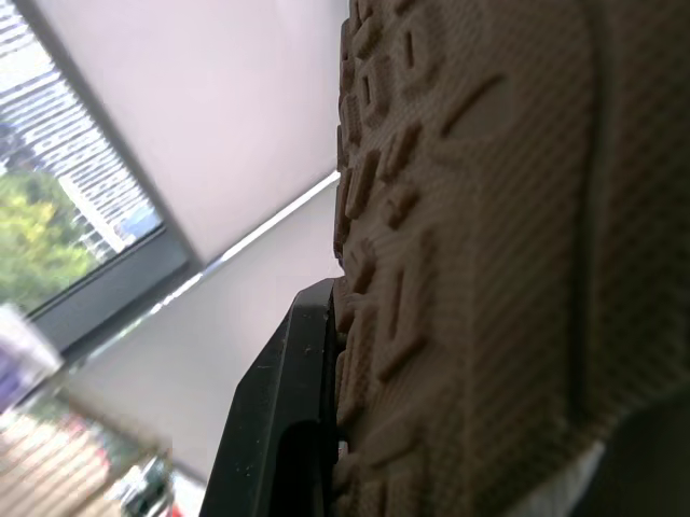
**Question:** how far away is pixel column 339, row 407 from the camera in this shot
No need to be exact.
**Answer:** 6cm

**Question:** Find the depth of pixel column 371, row 416. No need to be exact.
**Answer:** 6cm

**Question:** From the camera, how far is pixel column 577, row 171? No need to be exact.
**Answer:** 4cm

**Question:** Tell me which of pixel column 80, row 25 and pixel column 626, row 51 sits nearer to the lens.
**Answer:** pixel column 626, row 51

